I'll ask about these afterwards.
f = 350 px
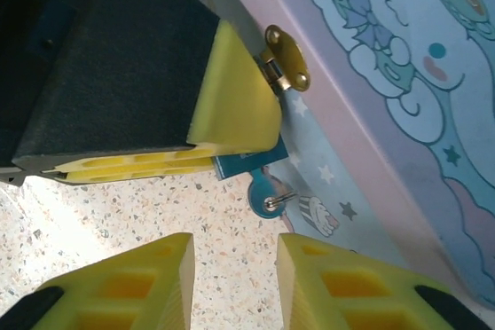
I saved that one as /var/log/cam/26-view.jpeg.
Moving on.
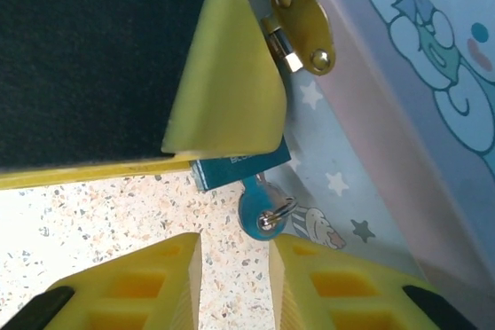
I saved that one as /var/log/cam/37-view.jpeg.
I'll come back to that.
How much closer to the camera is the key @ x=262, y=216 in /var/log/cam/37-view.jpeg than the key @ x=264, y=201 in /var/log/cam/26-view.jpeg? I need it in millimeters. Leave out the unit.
36
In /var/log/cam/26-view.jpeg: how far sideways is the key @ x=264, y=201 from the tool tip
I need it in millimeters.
11 right
